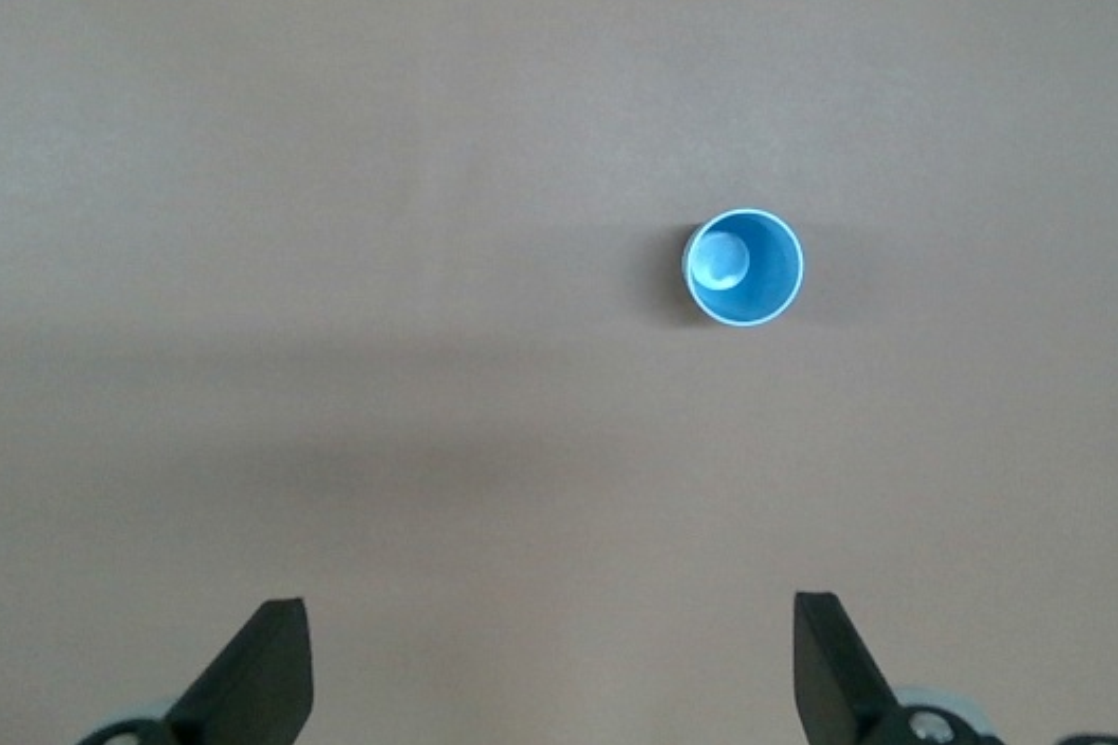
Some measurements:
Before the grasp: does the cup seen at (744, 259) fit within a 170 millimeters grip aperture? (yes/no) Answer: Yes
